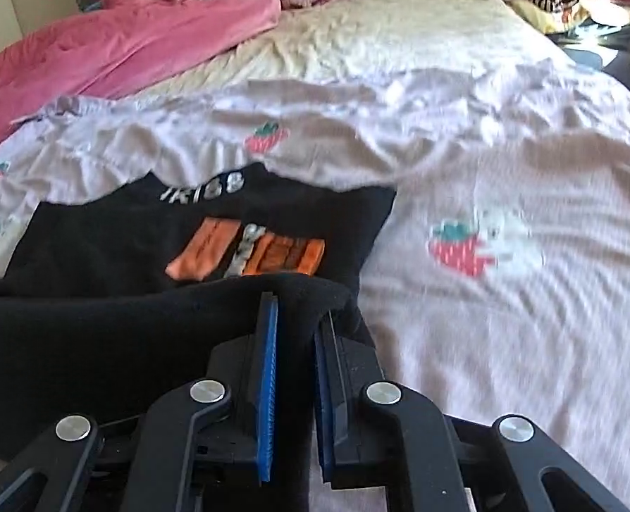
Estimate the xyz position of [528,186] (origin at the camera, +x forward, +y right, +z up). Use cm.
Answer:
(36.2, 19.8, 5.9)

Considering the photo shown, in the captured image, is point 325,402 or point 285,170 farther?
point 285,170

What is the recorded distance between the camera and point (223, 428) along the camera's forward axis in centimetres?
7.3

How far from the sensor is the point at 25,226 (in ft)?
1.506

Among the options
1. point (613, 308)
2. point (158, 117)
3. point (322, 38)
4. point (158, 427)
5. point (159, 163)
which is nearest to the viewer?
point (158, 427)

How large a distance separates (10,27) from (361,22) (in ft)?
8.616

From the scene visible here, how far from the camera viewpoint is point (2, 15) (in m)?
2.006

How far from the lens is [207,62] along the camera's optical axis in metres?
0.987

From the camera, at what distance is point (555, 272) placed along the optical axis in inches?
11.16

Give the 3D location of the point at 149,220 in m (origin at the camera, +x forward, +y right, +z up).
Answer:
(0.401, -0.162, 0.033)

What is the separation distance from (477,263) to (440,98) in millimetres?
326

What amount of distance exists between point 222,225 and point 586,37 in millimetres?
1528

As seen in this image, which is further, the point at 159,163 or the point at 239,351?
the point at 159,163

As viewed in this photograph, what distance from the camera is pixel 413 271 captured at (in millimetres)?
316

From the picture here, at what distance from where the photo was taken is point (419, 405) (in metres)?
0.076

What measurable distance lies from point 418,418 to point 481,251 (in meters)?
0.273

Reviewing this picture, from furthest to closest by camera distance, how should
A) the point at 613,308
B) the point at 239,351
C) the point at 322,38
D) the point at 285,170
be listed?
the point at 322,38
the point at 285,170
the point at 613,308
the point at 239,351

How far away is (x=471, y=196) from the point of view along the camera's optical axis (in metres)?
0.367

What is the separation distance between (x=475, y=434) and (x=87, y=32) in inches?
50.06

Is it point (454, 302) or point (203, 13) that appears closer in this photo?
point (454, 302)

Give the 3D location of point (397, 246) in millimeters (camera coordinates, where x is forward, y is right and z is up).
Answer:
(343, 66, 7)

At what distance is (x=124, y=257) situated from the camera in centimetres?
35.6

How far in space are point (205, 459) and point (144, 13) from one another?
1288mm
